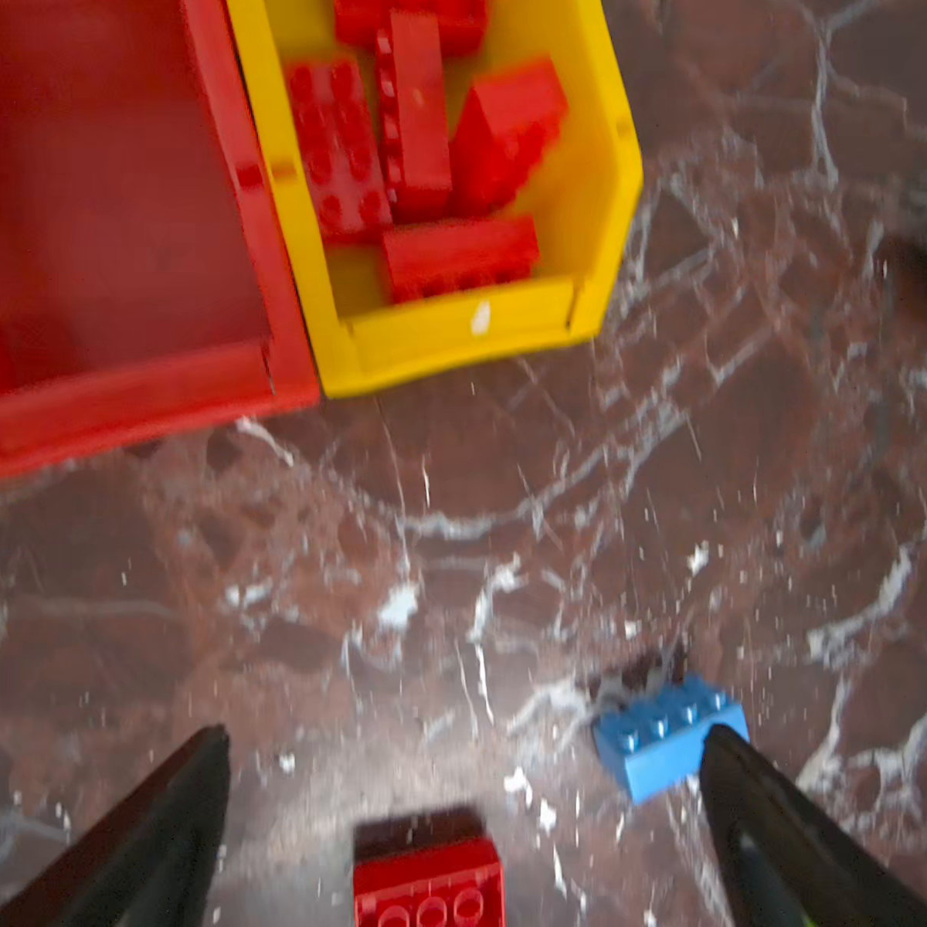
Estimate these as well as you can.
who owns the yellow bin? i can't tell who owns it from a photo.
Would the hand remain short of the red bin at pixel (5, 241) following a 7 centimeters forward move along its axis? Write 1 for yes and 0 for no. 1
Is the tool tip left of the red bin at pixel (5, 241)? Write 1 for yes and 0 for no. 0
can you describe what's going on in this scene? a gripper is over a brown, marble-like surface with white veins. there's a yellow bin holding red toy bricks next to a red bin, and a couple of loose bricks, one blue and one red, lie on the surface.
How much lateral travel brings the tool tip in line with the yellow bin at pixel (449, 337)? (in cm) left 0.3
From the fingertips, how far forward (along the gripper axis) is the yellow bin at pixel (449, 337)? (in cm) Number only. 14.0
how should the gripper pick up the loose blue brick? gently, by its flat sides
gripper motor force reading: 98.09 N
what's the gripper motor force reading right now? 98.09 N
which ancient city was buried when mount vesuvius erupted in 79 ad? pompeii was buried by that eruption, along with nearby herculaneum.
